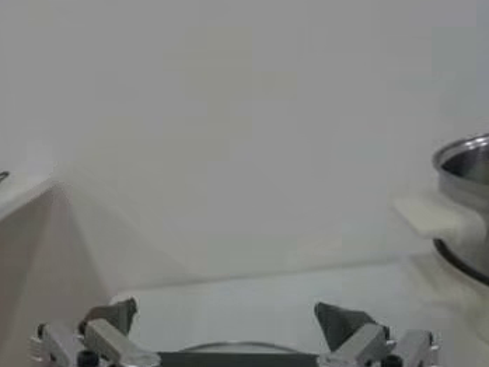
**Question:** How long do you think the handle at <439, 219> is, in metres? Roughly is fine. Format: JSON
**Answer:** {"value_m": 0.08}

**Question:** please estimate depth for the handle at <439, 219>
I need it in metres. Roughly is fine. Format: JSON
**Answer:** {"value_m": 0.34}

